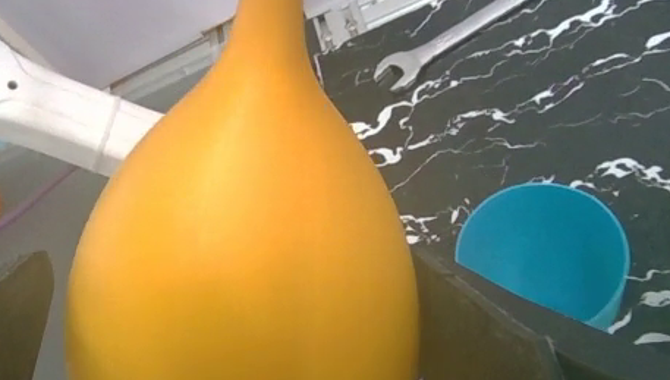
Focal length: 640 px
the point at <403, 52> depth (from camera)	25.5 inches
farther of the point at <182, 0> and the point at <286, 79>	The point at <182, 0>
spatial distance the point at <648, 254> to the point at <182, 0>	21.0 inches
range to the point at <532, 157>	21.9 inches
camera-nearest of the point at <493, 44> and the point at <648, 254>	The point at <648, 254>
